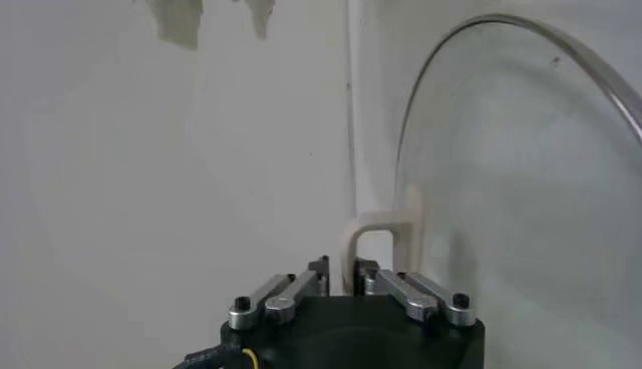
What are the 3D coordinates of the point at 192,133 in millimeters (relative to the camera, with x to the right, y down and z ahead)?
(-207, -84, 515)

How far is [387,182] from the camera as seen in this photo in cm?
37.7

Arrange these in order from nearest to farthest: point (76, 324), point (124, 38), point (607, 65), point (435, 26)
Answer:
1. point (607, 65)
2. point (435, 26)
3. point (124, 38)
4. point (76, 324)

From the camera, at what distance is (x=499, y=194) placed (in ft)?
0.599

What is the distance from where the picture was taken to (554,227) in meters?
0.146

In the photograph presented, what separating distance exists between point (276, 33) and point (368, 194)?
28.3 centimetres

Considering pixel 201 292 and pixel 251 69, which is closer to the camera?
pixel 251 69

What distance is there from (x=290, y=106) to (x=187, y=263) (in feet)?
1.017

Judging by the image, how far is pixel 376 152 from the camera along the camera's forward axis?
412 millimetres

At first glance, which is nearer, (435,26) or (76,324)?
(435,26)

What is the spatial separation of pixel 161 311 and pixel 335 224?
0.333m

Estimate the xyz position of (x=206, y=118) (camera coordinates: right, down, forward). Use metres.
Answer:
(-0.184, -0.107, 0.513)

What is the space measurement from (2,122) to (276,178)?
41.0 cm

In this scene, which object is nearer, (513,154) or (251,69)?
(513,154)

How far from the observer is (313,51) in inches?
20.21

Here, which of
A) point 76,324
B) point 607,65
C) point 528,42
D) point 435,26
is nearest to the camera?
point 607,65

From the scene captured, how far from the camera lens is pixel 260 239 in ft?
1.821

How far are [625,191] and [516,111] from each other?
64 millimetres

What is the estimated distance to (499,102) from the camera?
17.6 cm

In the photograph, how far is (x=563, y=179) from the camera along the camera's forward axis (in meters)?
0.140

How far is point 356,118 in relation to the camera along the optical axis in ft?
1.644

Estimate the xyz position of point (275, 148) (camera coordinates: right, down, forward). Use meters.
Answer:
(-0.079, -0.062, 0.532)

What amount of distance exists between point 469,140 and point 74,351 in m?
0.692
